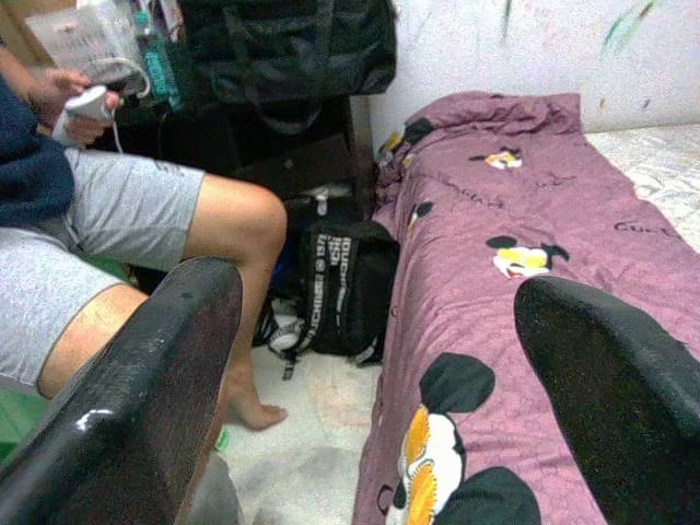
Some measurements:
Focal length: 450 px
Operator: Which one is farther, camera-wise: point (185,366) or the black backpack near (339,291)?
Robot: black backpack near (339,291)
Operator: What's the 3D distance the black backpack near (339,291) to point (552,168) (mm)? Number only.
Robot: 595
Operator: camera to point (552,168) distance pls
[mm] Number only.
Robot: 1044
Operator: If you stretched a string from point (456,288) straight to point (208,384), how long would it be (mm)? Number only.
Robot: 656
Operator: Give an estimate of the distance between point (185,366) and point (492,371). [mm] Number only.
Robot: 530
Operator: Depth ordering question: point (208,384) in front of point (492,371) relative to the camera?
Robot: yes
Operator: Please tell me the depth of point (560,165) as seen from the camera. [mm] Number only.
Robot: 1049
